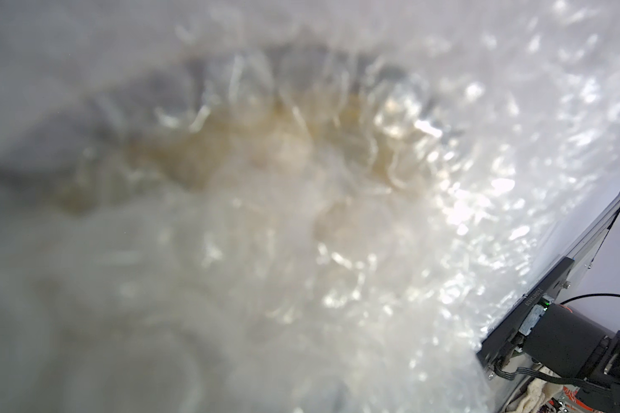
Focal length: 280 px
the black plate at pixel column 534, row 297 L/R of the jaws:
right
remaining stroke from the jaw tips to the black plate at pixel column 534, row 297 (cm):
18
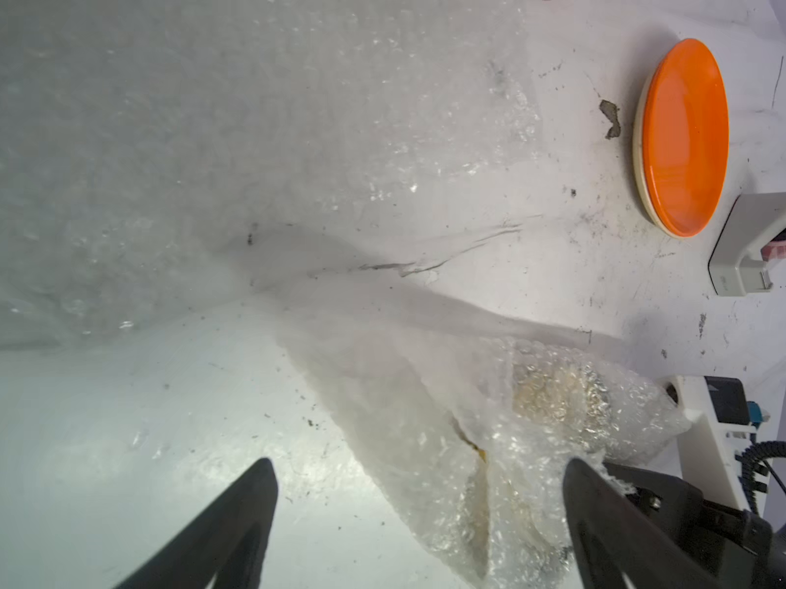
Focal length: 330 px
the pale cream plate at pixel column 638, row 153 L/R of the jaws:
right
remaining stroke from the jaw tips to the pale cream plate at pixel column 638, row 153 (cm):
22
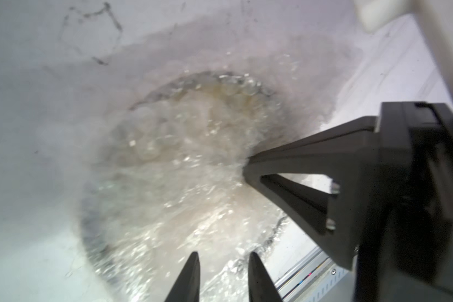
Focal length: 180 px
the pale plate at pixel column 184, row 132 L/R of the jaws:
left
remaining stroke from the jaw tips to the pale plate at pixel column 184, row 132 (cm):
4
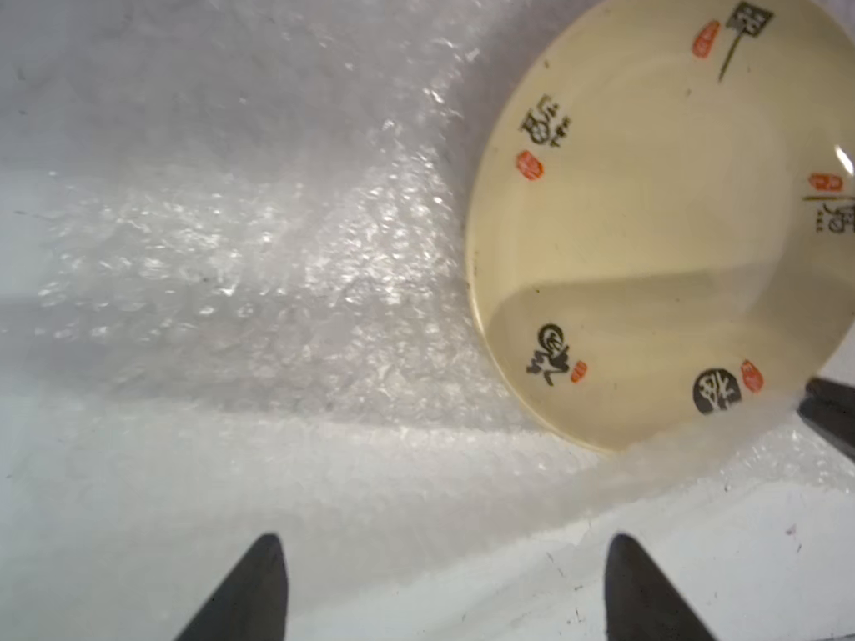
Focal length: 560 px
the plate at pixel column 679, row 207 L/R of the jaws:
right
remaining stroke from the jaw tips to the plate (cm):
12
